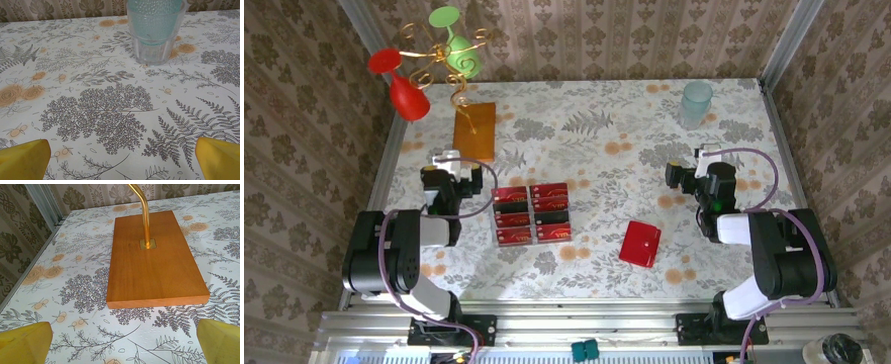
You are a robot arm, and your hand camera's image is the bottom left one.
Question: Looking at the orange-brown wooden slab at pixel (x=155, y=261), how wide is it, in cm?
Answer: Approximately 12 cm.

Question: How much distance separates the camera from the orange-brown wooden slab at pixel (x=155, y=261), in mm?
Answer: Approximately 211 mm.

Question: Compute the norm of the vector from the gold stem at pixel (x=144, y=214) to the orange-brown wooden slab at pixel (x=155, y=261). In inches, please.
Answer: Approximately 3 in.

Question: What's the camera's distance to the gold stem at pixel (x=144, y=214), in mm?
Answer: Approximately 201 mm.

